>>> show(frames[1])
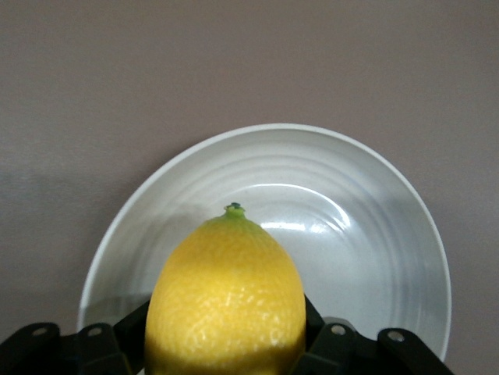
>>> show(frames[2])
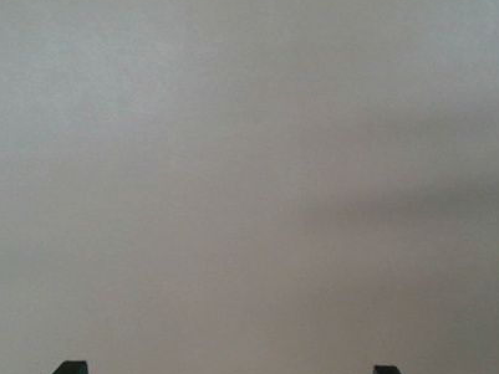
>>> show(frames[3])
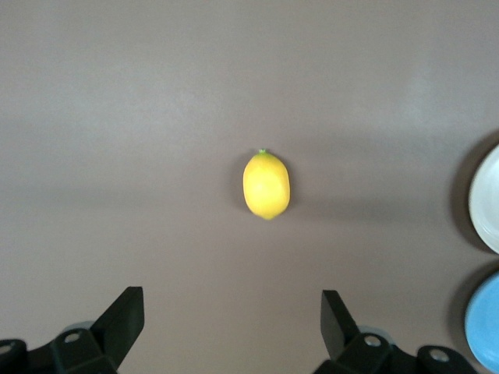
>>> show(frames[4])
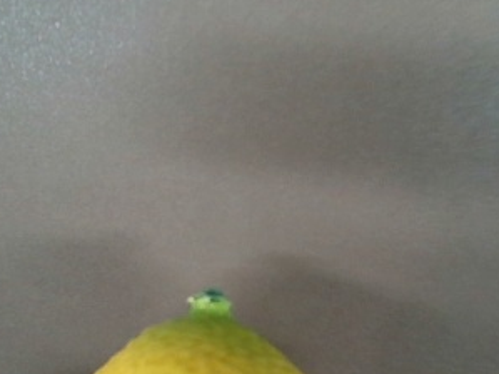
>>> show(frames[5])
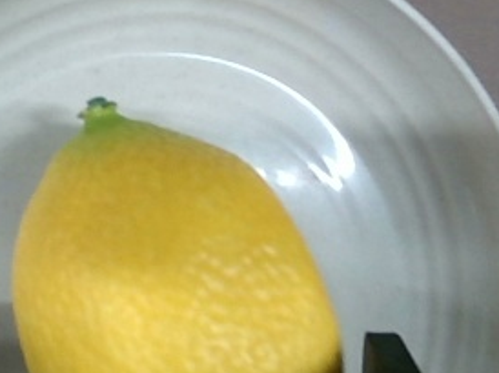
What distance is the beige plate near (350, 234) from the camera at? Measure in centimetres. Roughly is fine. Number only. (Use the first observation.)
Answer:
18
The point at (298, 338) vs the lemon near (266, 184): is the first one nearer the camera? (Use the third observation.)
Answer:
no
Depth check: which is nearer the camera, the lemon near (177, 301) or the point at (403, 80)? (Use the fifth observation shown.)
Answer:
lemon near (177, 301)
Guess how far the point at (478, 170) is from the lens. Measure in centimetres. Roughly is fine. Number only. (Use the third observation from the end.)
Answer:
41
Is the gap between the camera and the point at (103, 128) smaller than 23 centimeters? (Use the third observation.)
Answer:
no
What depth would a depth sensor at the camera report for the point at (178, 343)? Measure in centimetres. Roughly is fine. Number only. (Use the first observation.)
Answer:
9
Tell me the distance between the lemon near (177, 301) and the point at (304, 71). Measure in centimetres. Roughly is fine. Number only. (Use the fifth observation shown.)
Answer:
9
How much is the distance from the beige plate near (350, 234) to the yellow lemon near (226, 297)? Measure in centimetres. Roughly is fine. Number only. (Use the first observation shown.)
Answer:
11
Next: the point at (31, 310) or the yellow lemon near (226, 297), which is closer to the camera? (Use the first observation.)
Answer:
yellow lemon near (226, 297)
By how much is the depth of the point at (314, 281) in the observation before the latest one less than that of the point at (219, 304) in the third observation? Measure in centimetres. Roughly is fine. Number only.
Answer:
31
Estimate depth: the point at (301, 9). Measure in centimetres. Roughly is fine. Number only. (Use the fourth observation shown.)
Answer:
16
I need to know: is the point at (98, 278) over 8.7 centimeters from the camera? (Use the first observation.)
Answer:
yes
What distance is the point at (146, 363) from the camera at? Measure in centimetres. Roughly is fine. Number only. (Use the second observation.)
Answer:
61
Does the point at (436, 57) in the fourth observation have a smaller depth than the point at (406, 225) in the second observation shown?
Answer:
yes
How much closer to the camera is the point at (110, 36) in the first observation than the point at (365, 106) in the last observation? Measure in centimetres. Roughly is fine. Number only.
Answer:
3
